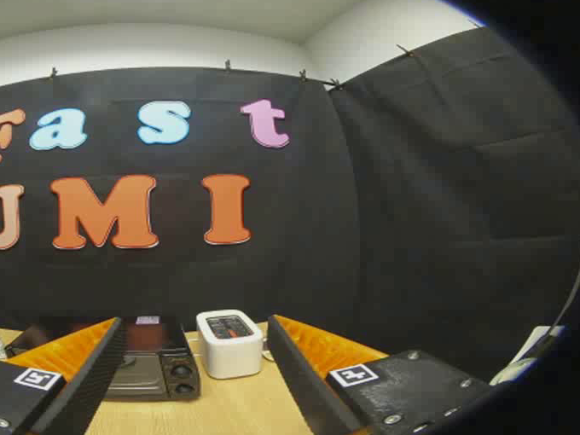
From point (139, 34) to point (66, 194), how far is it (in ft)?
4.49

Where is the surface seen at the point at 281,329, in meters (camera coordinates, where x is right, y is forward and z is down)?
(-0.001, 0.132, 0.066)

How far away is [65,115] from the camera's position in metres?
0.63

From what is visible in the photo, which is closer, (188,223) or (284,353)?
(284,353)

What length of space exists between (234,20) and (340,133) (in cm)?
126.6

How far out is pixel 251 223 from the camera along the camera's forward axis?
3.013 feet

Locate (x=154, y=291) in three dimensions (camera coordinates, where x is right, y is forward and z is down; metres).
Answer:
(-0.406, 0.750, 0.269)

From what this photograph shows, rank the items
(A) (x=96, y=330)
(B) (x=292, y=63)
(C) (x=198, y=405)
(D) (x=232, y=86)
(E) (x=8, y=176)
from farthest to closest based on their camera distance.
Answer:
(B) (x=292, y=63) > (D) (x=232, y=86) > (E) (x=8, y=176) > (C) (x=198, y=405) > (A) (x=96, y=330)

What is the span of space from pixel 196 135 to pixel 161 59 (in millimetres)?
884

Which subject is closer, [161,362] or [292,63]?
[161,362]

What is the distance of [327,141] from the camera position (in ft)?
3.63

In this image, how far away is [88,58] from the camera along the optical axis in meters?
0.97

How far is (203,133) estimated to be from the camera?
86.5cm

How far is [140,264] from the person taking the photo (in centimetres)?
73.3

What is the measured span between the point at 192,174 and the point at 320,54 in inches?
63.20

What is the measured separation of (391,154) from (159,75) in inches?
37.59

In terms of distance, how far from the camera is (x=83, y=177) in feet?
2.17

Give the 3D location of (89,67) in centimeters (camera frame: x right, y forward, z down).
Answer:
(-98.6, 97.0, -97.6)

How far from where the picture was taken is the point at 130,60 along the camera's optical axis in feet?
3.61

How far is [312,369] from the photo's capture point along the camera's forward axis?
0.300 feet

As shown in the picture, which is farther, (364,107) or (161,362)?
(364,107)

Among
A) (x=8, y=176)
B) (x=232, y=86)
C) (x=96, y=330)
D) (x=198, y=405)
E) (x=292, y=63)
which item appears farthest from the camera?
(x=292, y=63)

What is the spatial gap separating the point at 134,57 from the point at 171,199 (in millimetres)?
1131
